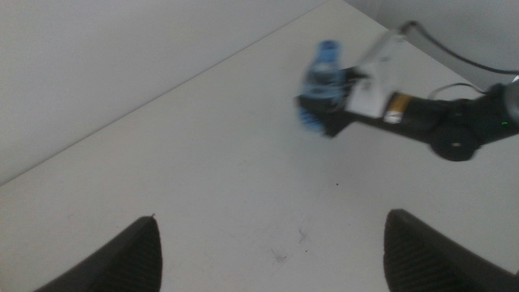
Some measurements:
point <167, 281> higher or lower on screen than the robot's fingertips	Lower.
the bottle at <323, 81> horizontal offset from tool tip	3 inches right.
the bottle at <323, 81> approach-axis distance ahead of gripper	15 inches.
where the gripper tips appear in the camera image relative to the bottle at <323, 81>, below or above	Below.
